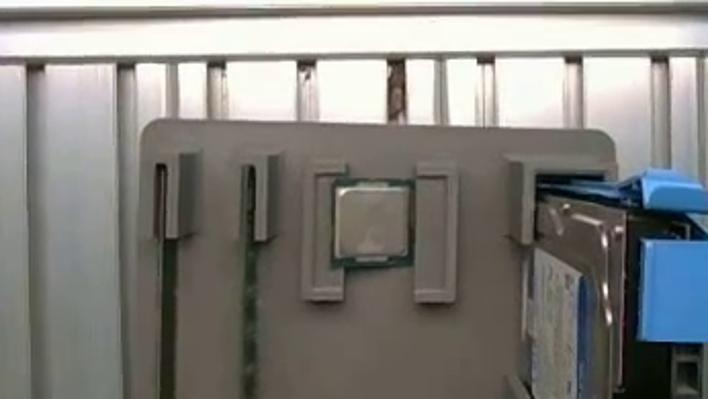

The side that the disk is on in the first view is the right.
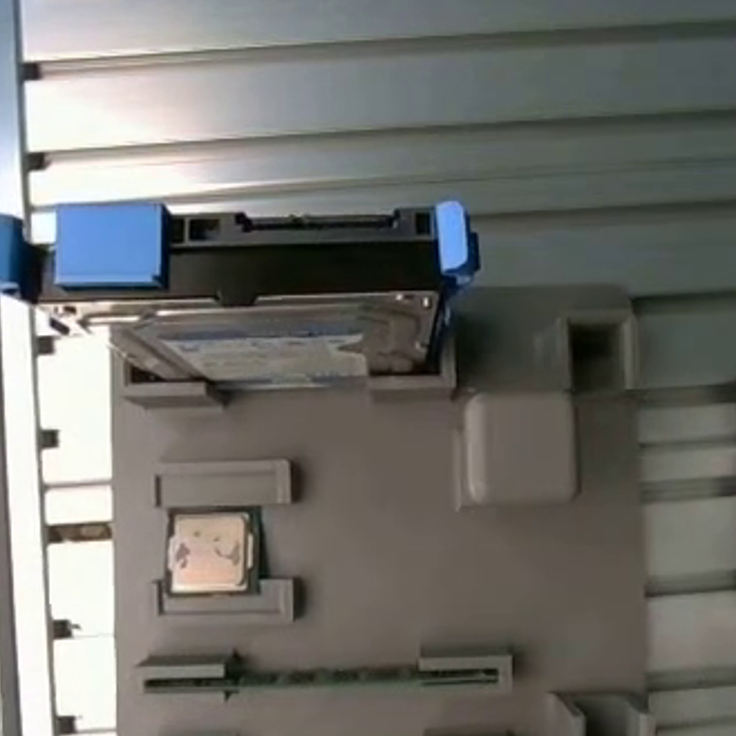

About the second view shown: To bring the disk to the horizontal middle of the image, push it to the right.
